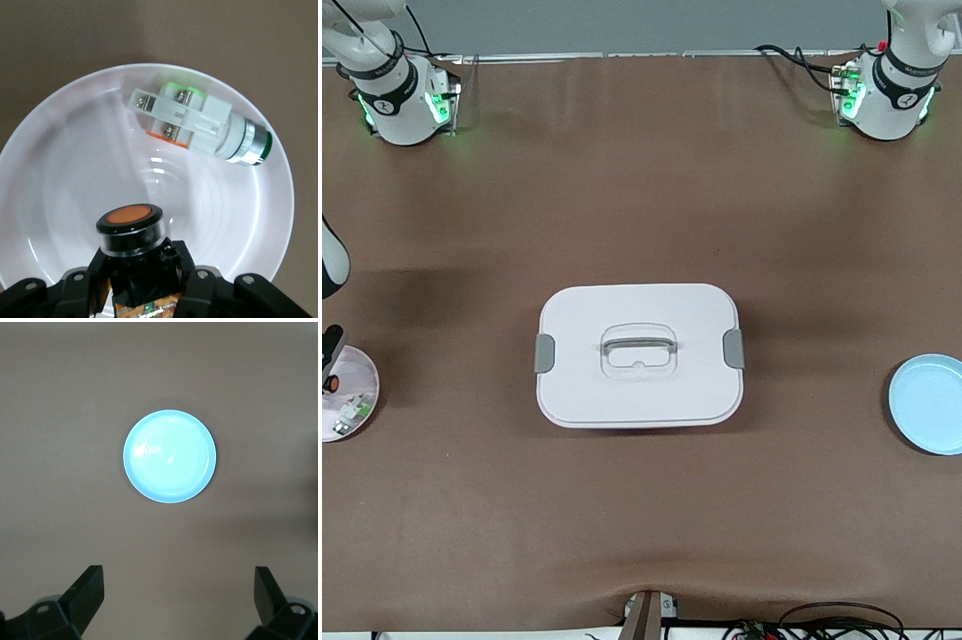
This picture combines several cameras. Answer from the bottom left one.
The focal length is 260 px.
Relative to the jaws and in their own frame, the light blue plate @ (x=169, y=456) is 1.7 inches to the left, 3.4 inches up and 14.6 inches forward.
